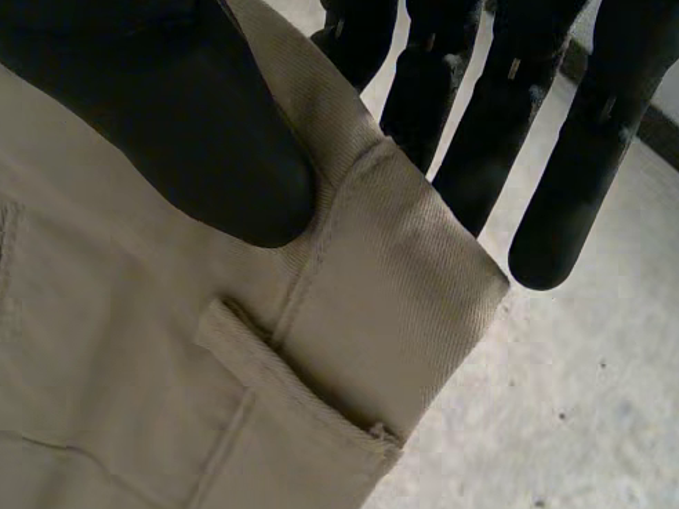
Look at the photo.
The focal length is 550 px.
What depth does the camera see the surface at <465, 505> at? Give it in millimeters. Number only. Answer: 583
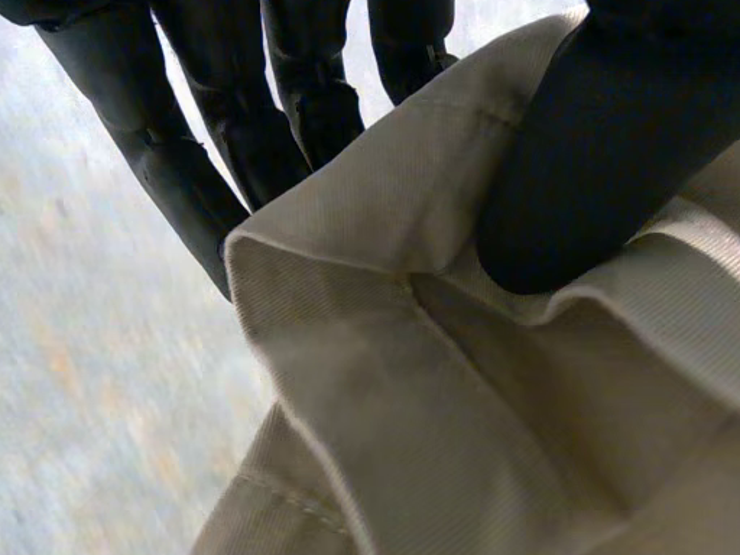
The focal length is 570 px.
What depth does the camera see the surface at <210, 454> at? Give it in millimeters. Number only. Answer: 615
